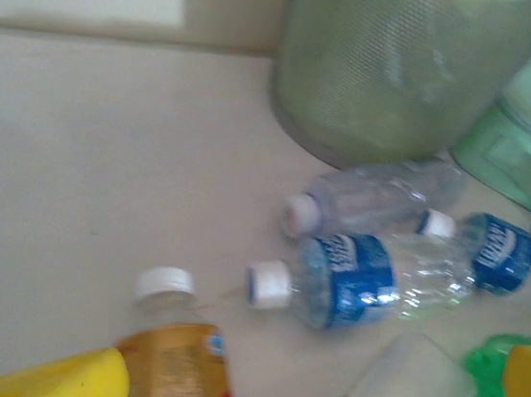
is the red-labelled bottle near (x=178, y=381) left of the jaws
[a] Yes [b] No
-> a
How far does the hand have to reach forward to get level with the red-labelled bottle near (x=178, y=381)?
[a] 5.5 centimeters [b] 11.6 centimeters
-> a
